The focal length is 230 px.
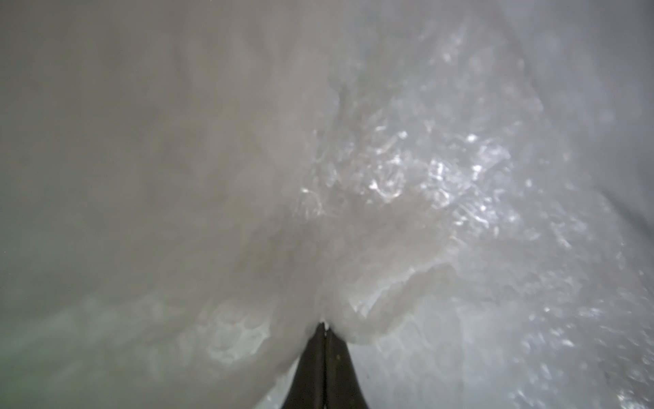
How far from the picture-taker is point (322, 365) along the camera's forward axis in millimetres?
71

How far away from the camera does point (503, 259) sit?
10.7 cm

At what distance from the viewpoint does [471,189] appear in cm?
9.6

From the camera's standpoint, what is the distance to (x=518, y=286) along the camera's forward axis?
11.1 cm

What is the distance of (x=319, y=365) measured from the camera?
0.230 ft

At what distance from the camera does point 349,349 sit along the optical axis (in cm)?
12.1

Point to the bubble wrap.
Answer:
(389,169)

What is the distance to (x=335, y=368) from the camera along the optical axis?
0.226 ft

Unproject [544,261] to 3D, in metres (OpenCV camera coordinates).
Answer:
(0.102, 0.025, 0.106)

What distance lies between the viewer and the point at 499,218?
99 millimetres
